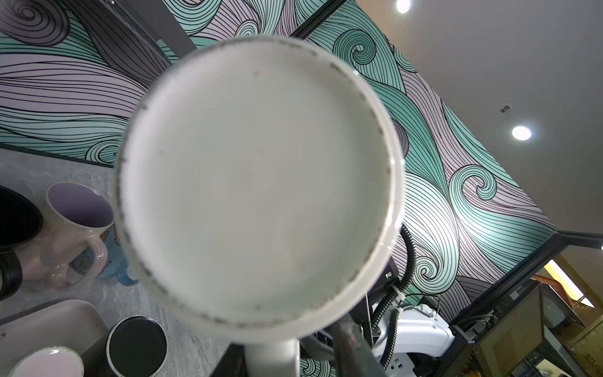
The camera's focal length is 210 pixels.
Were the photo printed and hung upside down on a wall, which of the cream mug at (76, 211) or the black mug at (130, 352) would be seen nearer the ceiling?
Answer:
the black mug
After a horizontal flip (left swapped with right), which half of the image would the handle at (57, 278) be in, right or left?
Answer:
right
